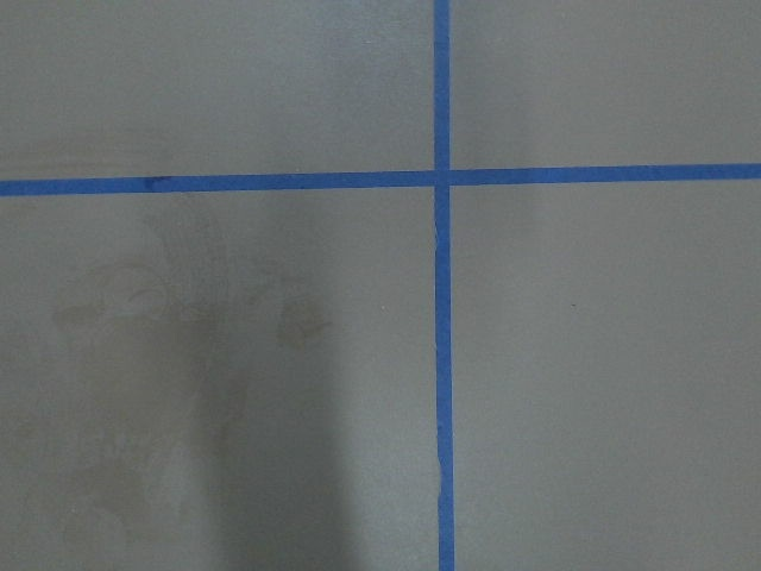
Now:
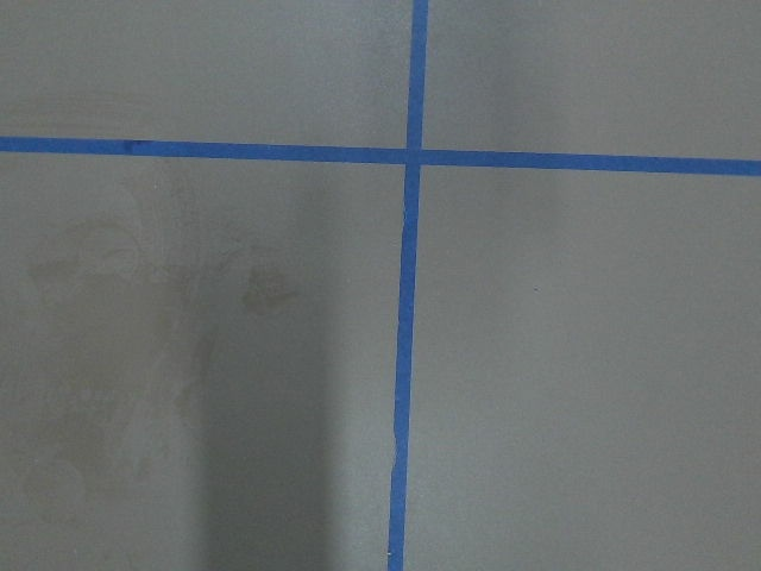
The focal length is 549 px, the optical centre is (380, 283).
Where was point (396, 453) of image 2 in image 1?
[442, 479]
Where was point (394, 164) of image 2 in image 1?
[422, 186]
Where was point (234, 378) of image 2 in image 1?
[273, 414]
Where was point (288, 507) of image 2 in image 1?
[335, 540]
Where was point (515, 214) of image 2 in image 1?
[548, 231]
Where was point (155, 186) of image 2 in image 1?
[179, 222]
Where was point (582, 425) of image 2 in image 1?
[626, 439]
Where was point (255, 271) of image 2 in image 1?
[287, 304]
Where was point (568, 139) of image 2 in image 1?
[597, 152]
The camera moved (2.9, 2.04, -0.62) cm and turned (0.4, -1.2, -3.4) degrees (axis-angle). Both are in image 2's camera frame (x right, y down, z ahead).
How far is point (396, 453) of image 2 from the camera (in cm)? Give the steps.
In image 1: (442, 479)
Lens distortion: small
With the camera's turn undone = (442, 479) rotated by (-0.4, 1.2, 3.4) degrees = (442, 487)
Shift in x = 442 - 396 = 46 px
Pixels from centre = 442 - 380 = 62 px
Depth = (focal length · move right - pixels from centre · move ahead) / shift = (549 · 2.9 - 62 · (-0.62)) / 46 = (1592.1 - (-38.44)) / 46 = 1630.54 / 46 = 35.4 cm
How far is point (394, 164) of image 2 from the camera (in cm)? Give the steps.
In image 1: (422, 186)
Lens distortion: small
With the camera's turn undone = (422, 186) rotated by (-0.4, 1.2, 3.4) degrees = (439, 193)
Shift in x = 439 - 394 = 45 px
Pixels from centre = 439 - 380 = 59 px
Depth = (focal length · move right - pixels from centre · move ahead) / shift = (549 · 2.9 - 59 · (-0.62)) / 45 = (1592.1 - (-36.58)) / 45 = 1628.68 / 45 = 36.2 cm
